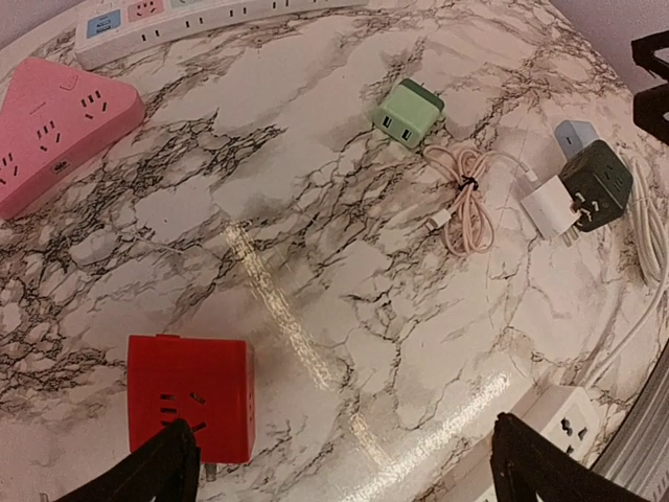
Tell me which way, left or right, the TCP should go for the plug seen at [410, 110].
right
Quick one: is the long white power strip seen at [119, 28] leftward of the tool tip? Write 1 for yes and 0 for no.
1
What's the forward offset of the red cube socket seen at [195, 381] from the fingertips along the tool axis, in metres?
0.046 m
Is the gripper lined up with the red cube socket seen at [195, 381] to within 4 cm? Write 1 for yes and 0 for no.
0
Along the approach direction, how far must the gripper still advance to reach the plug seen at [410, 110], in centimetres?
21.1 cm
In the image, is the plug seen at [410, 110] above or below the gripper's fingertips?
above
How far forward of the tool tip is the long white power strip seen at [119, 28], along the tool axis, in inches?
9.0 in
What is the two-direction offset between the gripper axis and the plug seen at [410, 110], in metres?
right 0.051 m, up 0.085 m
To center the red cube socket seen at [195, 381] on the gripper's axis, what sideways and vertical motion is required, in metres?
left 0.067 m, down 0.024 m
